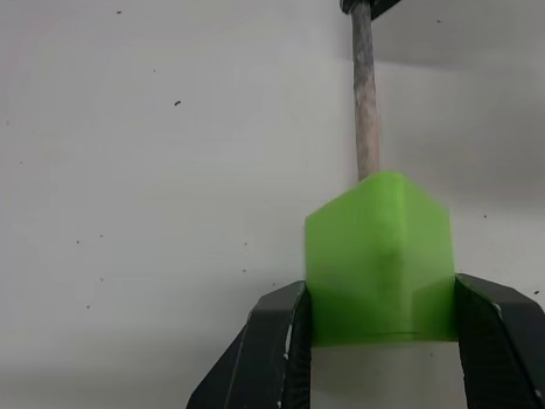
the lime green cube near (379, 260) aperture needed (centimeters): 3
estimated depth of the lime green cube near (379, 260) (centimeters): 8
